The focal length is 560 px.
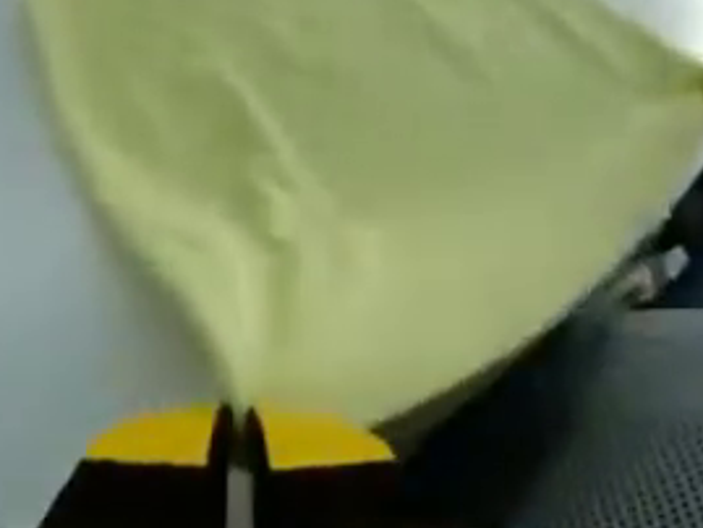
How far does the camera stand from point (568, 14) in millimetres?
318

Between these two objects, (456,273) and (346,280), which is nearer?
(346,280)

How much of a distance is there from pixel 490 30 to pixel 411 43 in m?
0.06

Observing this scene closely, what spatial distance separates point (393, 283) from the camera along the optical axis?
187 millimetres

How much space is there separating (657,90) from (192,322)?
1.059 ft

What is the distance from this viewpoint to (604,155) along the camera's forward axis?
0.27 metres

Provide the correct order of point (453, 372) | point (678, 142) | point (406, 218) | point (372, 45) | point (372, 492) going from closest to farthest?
1. point (372, 492)
2. point (453, 372)
3. point (406, 218)
4. point (372, 45)
5. point (678, 142)

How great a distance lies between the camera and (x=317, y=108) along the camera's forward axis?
0.22 meters

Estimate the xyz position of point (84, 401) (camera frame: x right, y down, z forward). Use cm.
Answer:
(-7.9, 4.5, 15.3)

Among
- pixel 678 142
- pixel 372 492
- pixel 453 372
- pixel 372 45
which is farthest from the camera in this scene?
pixel 678 142

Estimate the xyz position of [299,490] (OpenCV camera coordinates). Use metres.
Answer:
(-0.007, 0.037, 0.085)

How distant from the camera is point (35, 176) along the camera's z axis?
6.65 inches

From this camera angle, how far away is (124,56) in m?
0.20

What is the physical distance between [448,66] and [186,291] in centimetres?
16.7

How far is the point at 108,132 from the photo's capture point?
7.20 inches

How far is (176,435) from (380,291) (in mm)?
97

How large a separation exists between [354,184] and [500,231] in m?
0.06

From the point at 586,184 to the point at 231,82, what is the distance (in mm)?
172

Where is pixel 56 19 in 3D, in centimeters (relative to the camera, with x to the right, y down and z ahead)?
(-12.0, -10.0, 19.0)

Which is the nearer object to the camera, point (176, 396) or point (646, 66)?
point (176, 396)

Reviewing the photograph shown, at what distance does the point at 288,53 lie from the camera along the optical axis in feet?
0.74

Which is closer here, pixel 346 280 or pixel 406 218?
pixel 346 280

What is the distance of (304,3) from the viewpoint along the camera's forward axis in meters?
0.24
